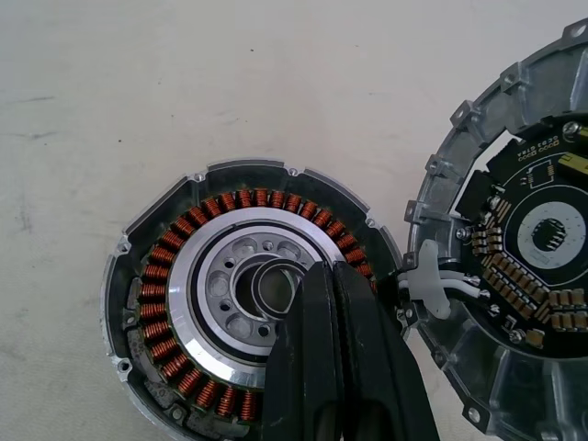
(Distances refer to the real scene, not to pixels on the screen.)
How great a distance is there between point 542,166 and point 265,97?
5.32 inches

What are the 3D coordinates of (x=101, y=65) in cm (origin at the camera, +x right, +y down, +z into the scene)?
(-9.2, -7.5, 17.5)

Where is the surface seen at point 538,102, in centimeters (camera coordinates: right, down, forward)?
(5.9, -2.7, 8.4)

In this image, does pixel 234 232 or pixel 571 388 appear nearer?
pixel 571 388

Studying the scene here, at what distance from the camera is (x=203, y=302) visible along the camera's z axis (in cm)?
10.3

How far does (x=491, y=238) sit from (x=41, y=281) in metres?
0.139

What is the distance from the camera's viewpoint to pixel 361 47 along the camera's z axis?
0.745 ft

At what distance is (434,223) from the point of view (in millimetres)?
109

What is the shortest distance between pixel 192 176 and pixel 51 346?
0.069m

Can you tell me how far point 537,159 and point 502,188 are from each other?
11 mm

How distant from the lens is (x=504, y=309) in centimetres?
8.6

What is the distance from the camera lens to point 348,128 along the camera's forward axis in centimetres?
18.7

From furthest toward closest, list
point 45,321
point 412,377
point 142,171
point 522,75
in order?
point 142,171 → point 45,321 → point 522,75 → point 412,377

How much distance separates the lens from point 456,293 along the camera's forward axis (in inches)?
3.76

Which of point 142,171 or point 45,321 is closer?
point 45,321

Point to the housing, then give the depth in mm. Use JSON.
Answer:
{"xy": [243, 308], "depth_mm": 107}

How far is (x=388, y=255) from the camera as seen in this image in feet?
0.398

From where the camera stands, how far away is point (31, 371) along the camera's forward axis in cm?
10.7
